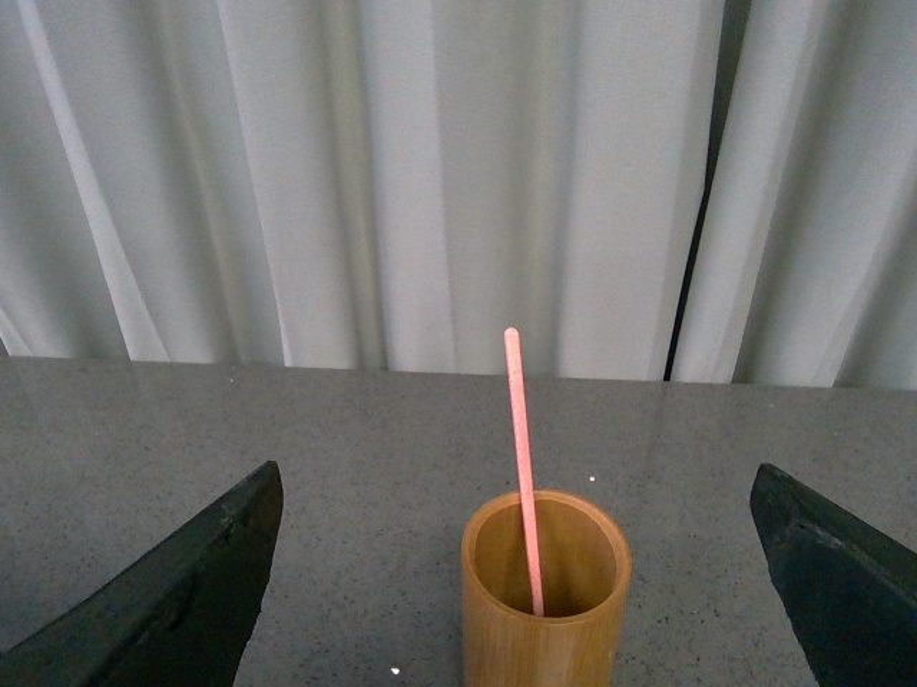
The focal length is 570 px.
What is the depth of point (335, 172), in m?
0.56
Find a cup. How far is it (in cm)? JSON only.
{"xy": [517, 647], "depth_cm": 25.5}
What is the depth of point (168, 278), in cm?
62.6
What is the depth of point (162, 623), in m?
0.07
